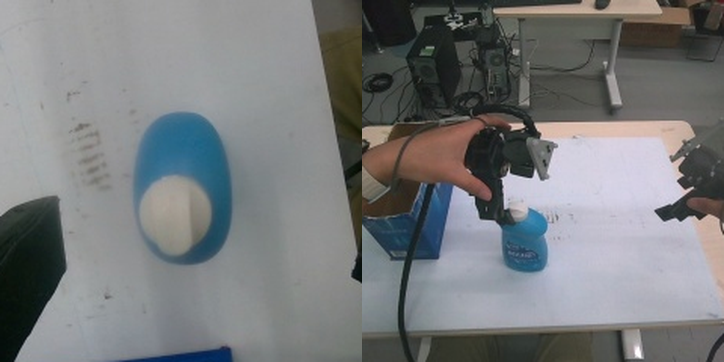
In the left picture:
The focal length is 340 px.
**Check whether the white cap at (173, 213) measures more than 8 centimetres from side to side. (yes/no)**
no

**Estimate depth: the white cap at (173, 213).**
Roughly 14.3 centimetres from the viewpoint.

